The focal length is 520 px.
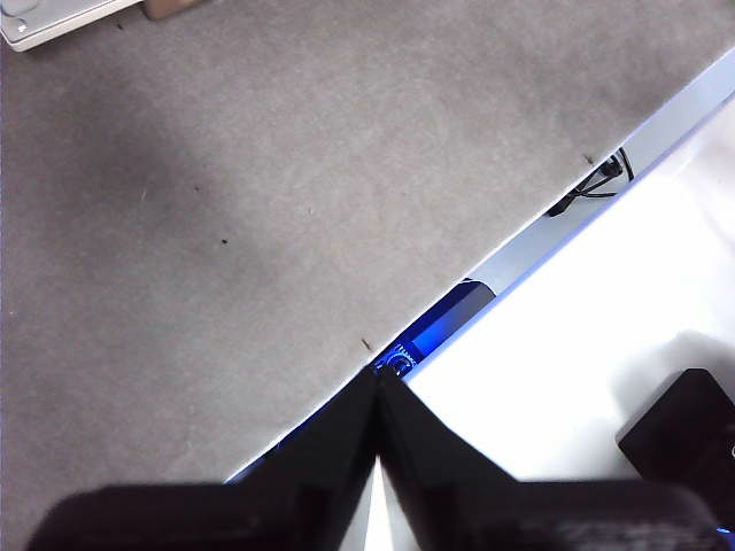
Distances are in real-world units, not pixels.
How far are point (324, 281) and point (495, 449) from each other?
15.5 cm

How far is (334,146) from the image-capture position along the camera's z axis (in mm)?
342

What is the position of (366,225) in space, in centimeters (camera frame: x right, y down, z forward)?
(-0.6, -3.3, 33.9)

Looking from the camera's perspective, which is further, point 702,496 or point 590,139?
point 590,139

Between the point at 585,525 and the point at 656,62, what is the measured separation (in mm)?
461

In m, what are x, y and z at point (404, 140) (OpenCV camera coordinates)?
(0.019, -0.092, 0.354)

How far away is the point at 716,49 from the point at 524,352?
31.5cm

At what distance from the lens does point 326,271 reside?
1.074 ft

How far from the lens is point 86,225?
299 millimetres

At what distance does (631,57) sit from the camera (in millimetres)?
411

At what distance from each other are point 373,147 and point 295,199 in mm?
64

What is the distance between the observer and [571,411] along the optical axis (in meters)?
0.355

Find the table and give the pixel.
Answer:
[288, 195]

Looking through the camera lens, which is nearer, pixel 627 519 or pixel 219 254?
pixel 627 519

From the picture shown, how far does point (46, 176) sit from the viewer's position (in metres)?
0.298

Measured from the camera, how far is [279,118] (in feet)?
1.101

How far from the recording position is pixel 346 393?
112 mm
